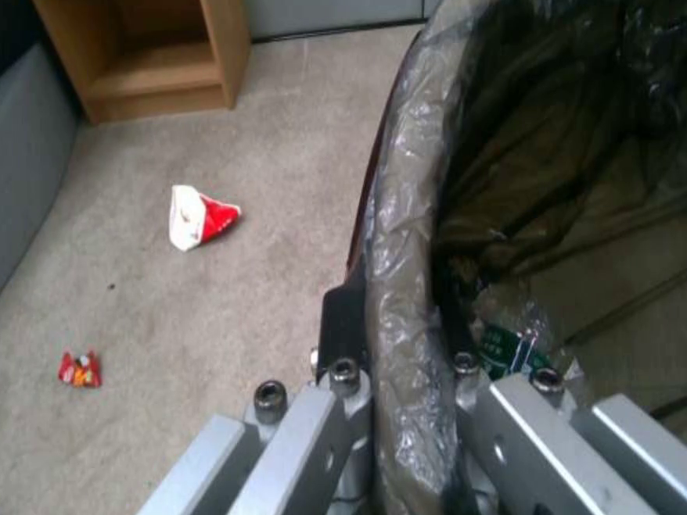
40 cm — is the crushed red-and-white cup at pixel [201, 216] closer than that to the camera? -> No.
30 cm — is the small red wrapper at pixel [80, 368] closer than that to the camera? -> No.
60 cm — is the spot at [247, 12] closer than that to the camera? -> No.
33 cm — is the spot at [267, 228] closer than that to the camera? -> No.
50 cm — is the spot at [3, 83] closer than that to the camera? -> No.
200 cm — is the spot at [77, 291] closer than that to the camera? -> Yes.
